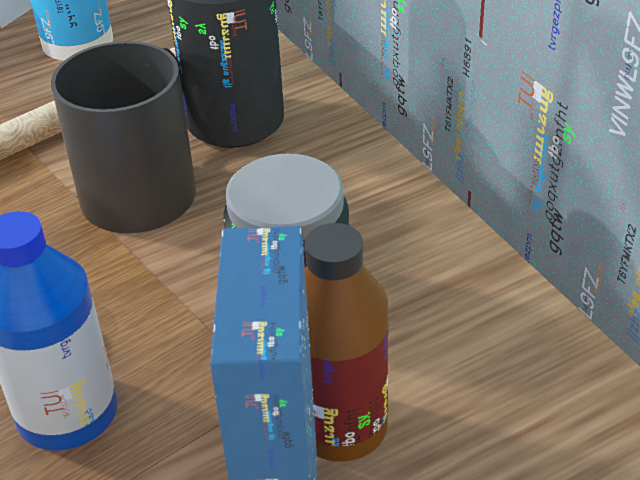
How far does the camera sit from the point at (150, 384)?

68.9 centimetres.

The box @ (263, 356) vs the mug @ (129, 143): is the first one farther from the camera? Return a boolean.

False

How far is the bottle @ (346, 344) from me, looking through this camera?

57.4 centimetres.

Estimate how far from the lens the point at (79, 119) is.

73.6 centimetres.

From the camera, how far is the point at (11, 317)?

58.3 centimetres.

Guess how far the point at (541, 258) is from the lens.

93.3 centimetres.

